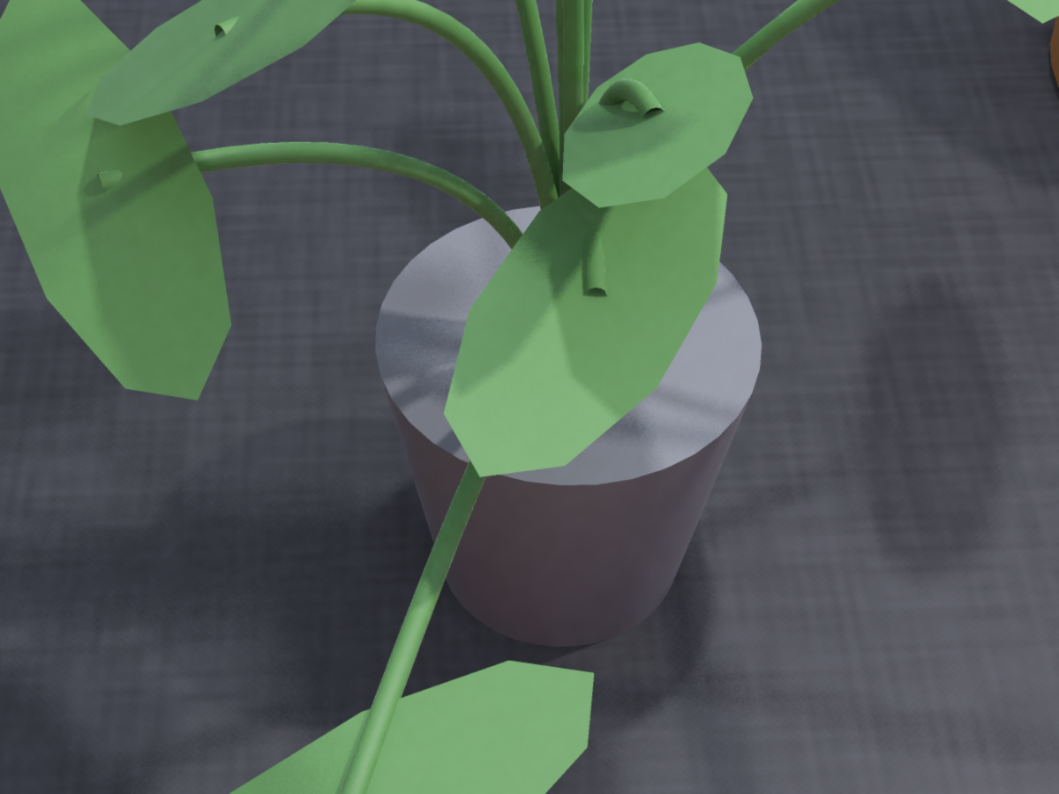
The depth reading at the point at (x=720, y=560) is 50 centimetres.
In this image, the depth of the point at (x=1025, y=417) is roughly 53 centimetres.
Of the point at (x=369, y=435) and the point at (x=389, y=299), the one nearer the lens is the point at (x=389, y=299).
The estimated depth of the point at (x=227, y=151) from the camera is 36 centimetres.
